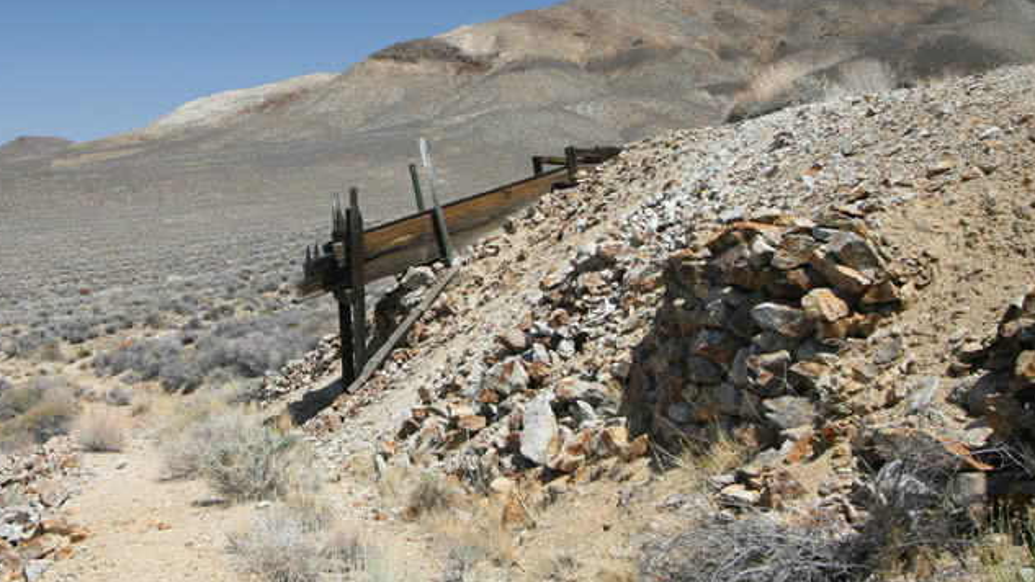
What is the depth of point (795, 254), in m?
4.625
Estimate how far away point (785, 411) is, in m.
4.227
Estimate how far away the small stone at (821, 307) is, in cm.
444.1
